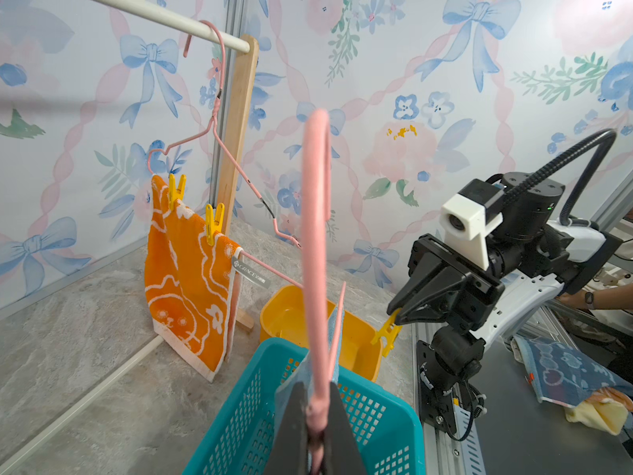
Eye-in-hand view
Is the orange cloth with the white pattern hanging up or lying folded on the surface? The orange cloth is hanging up.
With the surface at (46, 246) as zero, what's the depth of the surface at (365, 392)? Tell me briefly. About -81 millimeters.
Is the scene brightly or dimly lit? Brightly lit
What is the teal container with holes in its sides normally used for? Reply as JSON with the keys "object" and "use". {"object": "teal basket", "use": "holding or storing items"}
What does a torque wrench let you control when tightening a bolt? It lets you control how much turning force is applied to the bolt.
